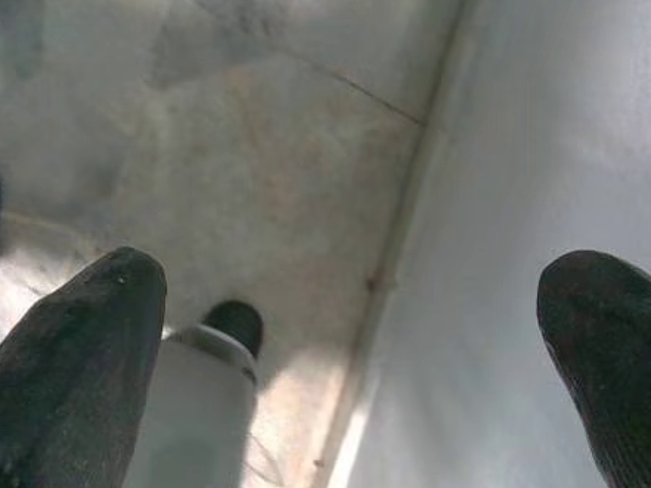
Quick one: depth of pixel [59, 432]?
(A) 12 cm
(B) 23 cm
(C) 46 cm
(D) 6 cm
D
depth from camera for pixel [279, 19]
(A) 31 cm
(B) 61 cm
B
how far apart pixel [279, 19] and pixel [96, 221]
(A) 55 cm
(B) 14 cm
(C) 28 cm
C
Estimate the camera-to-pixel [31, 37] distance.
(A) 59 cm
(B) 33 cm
A
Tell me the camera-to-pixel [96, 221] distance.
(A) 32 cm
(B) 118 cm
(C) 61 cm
C
